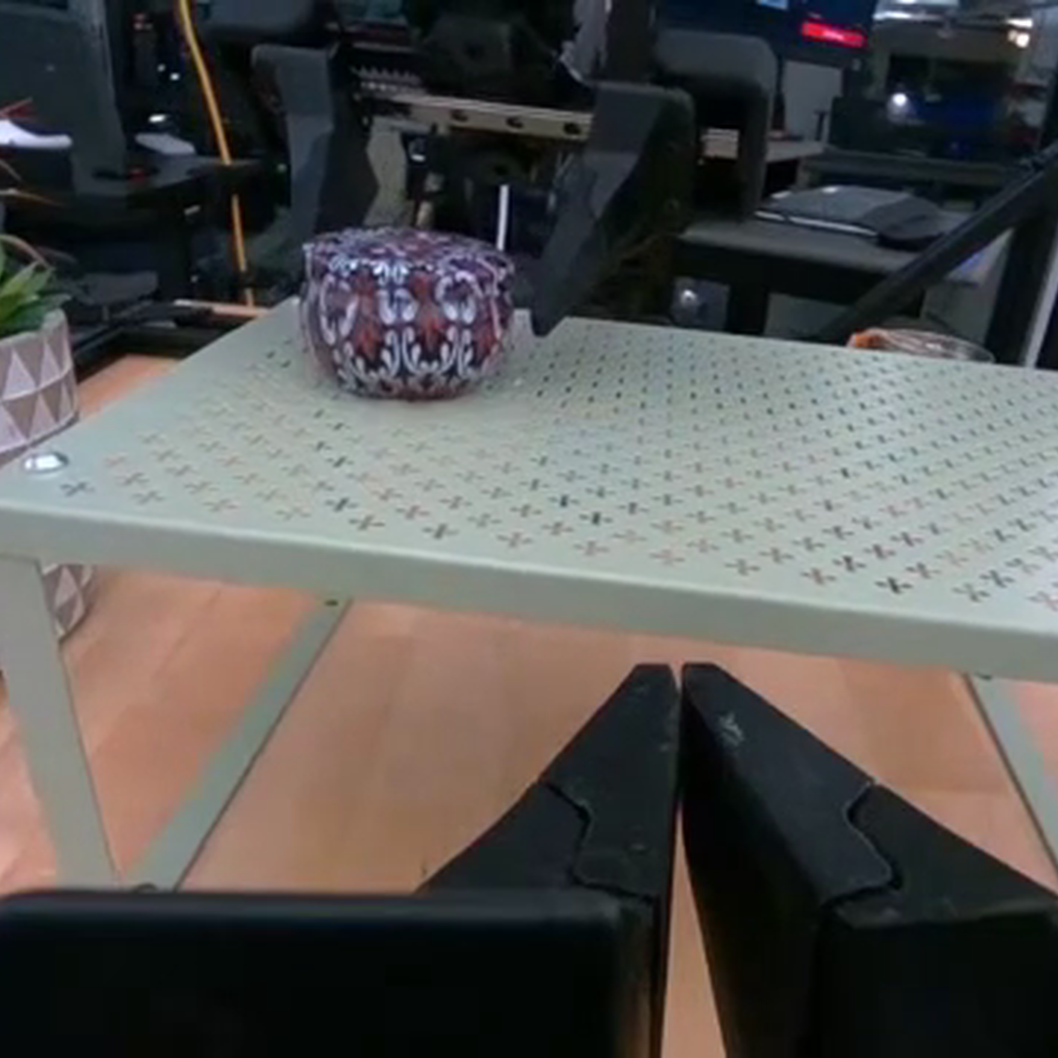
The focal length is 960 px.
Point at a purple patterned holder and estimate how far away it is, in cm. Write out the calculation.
Pixel: (407, 310)
Edges: (304, 314), (512, 314)
Size in the image = 512 - 304 = 208 px
True size ≈ 5.6 cm
Distance from the camera = focal length * true size / size in the image = 960 * 5.6 / 208 = 25.8 cm
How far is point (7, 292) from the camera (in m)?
0.352
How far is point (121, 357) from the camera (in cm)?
69.1
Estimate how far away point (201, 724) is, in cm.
34.4
